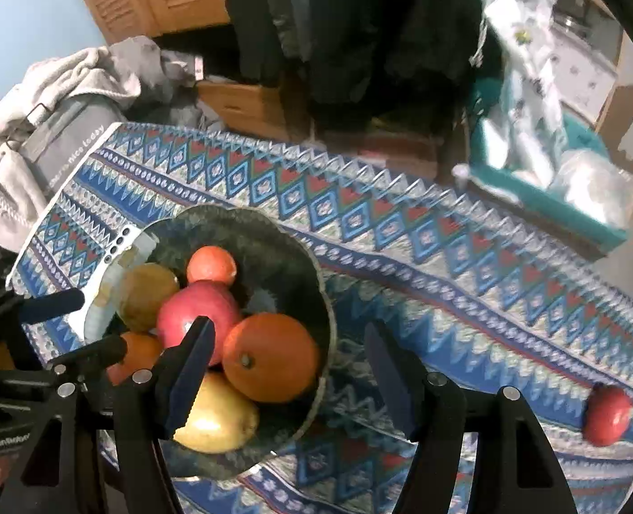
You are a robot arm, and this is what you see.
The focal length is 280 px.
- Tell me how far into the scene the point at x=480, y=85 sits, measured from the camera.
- The point at x=480, y=85 sits 36.4 cm from the camera.
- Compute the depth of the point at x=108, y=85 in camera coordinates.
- In camera coordinates, the point at x=108, y=85 has a depth of 34.5 cm.
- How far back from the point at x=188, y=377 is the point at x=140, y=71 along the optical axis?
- The camera's distance to the point at x=140, y=71 is greater than its distance to the point at x=188, y=377 by 39.2 cm.
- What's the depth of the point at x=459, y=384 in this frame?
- From the look of it, the point at x=459, y=384 is 19.3 cm from the camera.
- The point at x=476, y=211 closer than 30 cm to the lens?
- yes
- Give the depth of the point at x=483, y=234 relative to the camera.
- Seen from the camera, the point at x=483, y=234 lies at a depth of 23.4 cm.
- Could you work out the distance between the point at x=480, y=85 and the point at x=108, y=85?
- The vector from the point at x=480, y=85 to the point at x=108, y=85 has a length of 69.9 cm.
